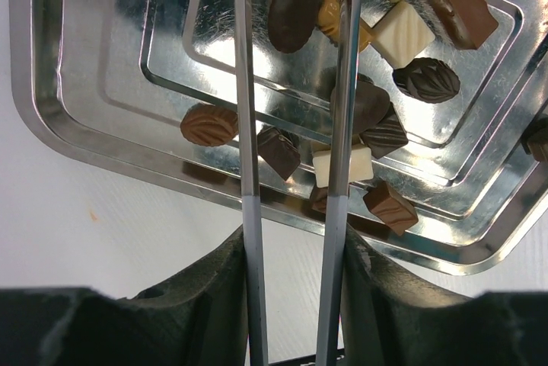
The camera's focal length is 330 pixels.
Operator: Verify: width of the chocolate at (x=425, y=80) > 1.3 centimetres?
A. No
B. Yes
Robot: B
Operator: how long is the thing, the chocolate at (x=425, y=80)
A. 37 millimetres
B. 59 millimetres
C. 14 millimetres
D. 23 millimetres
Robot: A
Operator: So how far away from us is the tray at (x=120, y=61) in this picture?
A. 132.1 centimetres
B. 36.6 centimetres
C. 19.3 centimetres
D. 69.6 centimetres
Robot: C
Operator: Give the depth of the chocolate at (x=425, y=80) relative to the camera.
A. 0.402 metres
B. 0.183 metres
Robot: B
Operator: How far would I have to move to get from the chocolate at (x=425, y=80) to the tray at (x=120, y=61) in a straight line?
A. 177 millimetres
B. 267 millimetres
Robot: A
